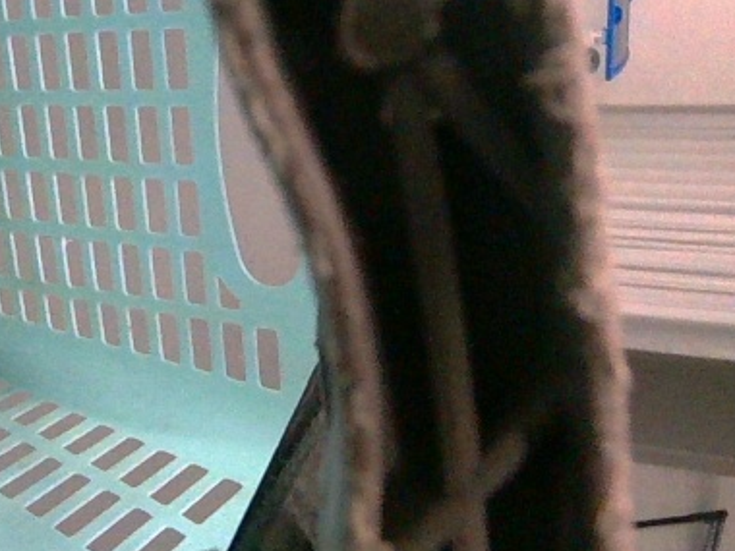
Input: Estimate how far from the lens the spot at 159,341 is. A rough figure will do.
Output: 0.29 m
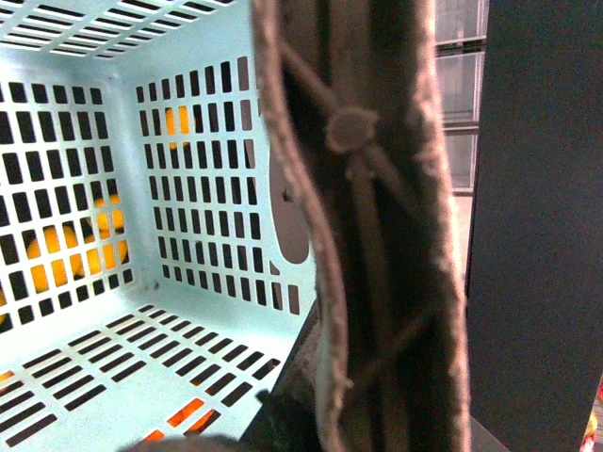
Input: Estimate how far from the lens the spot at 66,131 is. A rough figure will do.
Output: 0.28 m
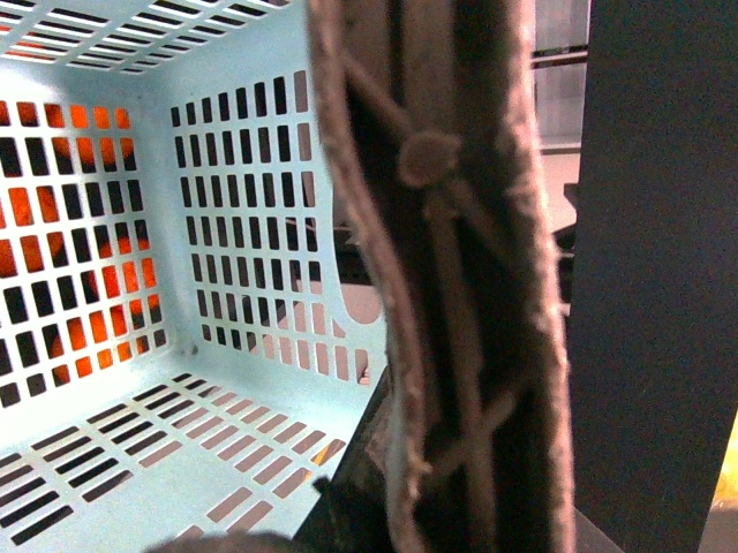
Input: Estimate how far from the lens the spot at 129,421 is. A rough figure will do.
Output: 0.29 m
